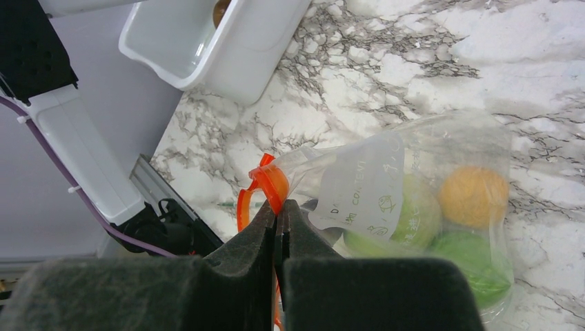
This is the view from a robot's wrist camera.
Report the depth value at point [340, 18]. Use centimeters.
about 46.9 cm
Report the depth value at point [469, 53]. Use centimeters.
about 35.0 cm
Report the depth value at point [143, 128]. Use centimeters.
about 70.0 cm
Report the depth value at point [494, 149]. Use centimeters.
about 30.8 cm
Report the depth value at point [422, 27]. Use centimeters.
about 38.9 cm
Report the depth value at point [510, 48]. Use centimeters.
about 32.7 cm
